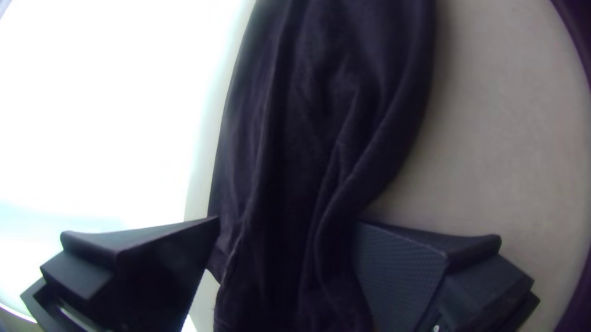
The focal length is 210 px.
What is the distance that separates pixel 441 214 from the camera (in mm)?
56

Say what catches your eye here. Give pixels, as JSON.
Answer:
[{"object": "dark cloth", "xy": [321, 92]}]

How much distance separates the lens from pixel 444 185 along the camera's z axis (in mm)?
56

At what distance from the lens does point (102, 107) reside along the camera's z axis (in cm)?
33.8

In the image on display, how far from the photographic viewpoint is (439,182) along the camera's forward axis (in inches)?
2.27
